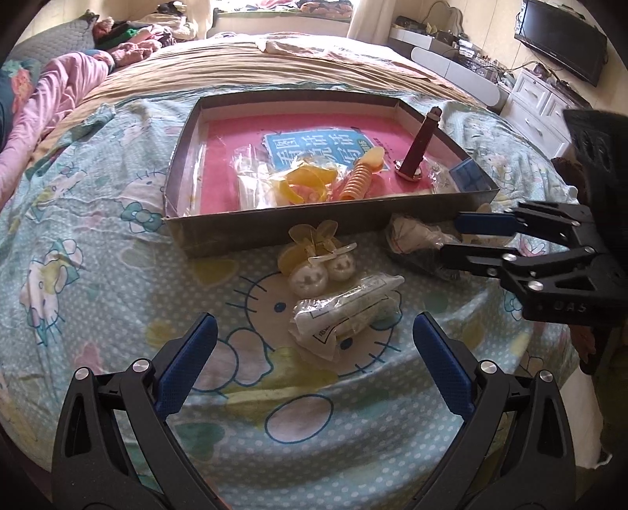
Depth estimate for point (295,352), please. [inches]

4.8 in.

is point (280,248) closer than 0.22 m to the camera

Yes.

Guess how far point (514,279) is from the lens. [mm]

93 mm.

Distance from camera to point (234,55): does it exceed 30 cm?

Yes.

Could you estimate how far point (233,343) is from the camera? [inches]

4.8 in.

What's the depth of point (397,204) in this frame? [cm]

16.0 cm.

